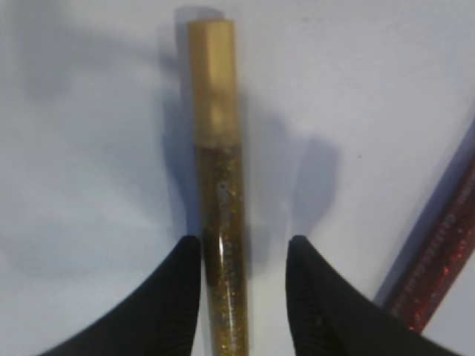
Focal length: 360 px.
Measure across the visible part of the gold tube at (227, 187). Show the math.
Physical size ≈ 1.3 cm
Edges: (200, 189), (242, 187)
Size in the image = √((242 − 200)² + (189 − 187)²) = 42 px
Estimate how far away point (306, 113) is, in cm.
11.1
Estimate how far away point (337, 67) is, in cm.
10.6
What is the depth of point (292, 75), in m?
0.106
